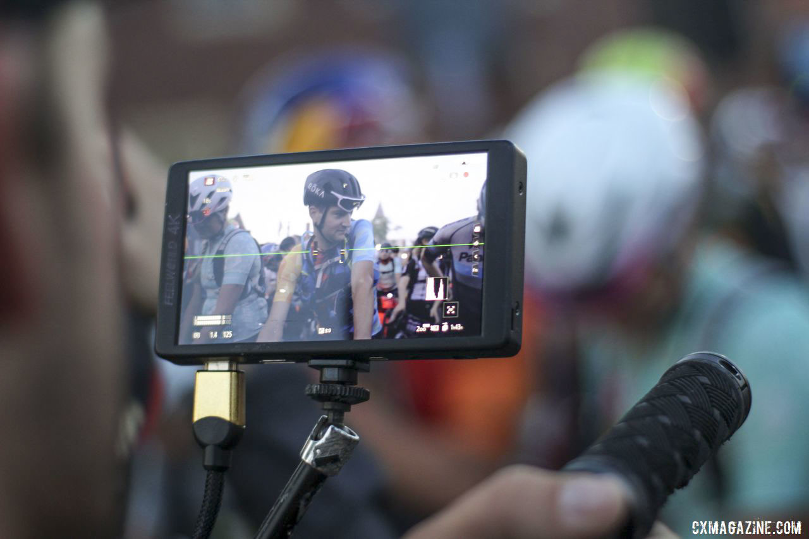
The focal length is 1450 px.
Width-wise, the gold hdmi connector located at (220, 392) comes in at 2.2 centimetres.
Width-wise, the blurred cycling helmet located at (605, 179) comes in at 20.7 centimetres.
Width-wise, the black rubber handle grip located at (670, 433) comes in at 3.5 centimetres.
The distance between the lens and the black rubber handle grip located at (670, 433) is 56.7 centimetres.
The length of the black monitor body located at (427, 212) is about 15.5 centimetres.
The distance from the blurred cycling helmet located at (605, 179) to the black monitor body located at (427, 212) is 73.0 centimetres.
